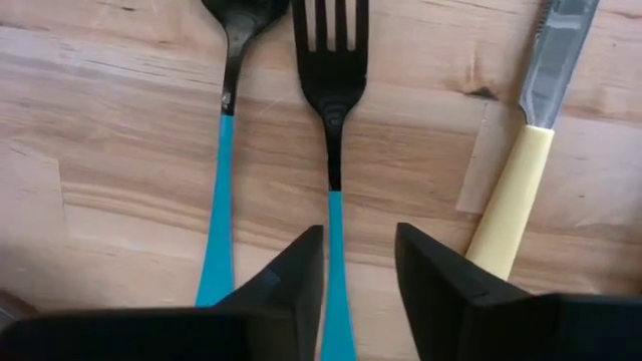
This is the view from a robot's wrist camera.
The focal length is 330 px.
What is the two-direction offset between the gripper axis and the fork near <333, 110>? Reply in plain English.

The sideways and vertical offset from the gripper's axis to the fork near <333, 110> is 0.9 centimetres to the left and 3.8 centimetres up.

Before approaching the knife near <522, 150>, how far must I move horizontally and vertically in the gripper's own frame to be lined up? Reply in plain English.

It's 6.0 centimetres to the right and 2.5 centimetres up.

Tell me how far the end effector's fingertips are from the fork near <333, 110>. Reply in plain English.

Close to 4.8 centimetres.

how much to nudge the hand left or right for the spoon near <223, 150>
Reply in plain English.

It comes to 5.2 centimetres to the left.

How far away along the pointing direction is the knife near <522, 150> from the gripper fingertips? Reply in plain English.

Estimated 1.9 centimetres.

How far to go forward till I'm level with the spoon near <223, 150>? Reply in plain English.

The spoon near <223, 150> is 2.7 centimetres ahead.

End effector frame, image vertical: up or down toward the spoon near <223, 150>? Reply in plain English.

Up, in the image.

